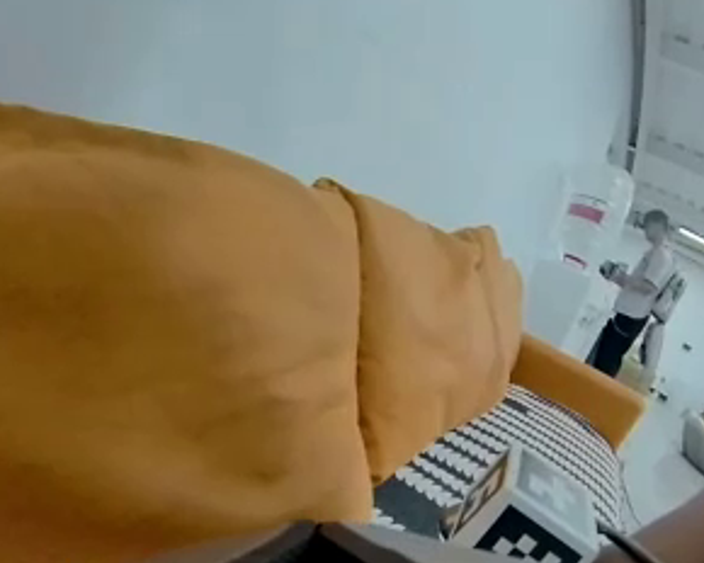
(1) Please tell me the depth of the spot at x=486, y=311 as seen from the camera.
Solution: 62.5 cm
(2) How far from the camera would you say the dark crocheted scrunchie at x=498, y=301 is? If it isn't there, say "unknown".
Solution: unknown
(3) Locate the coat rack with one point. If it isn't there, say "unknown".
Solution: unknown
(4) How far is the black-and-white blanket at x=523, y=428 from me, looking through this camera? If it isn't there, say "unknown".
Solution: 73.3 cm
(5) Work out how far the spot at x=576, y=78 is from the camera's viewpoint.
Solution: 148.1 cm
